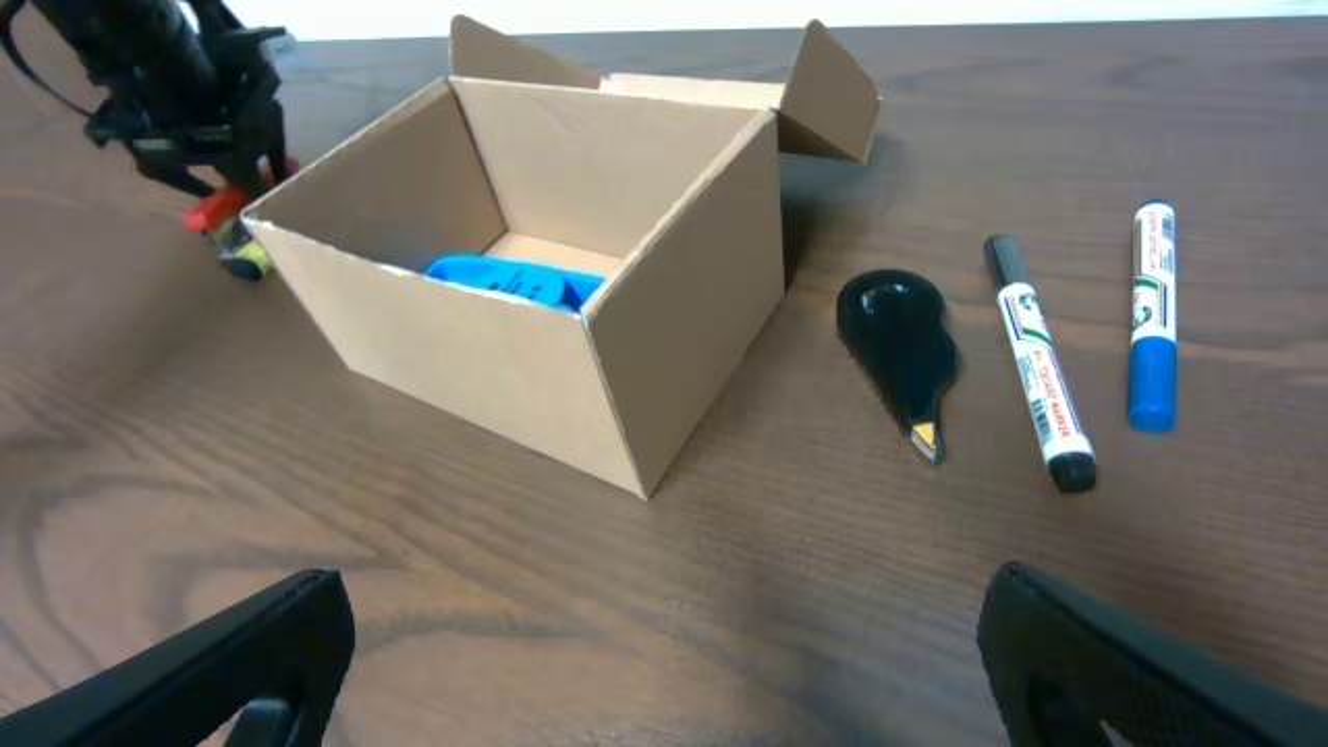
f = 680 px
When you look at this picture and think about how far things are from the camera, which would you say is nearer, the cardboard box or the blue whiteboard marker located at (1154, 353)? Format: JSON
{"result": "blue whiteboard marker"}
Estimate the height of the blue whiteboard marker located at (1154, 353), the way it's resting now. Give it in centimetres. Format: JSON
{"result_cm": 1.6}
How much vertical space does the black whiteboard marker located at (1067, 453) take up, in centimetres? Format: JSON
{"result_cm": 1.6}
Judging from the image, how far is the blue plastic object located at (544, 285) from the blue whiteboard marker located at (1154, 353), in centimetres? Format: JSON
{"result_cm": 26.1}
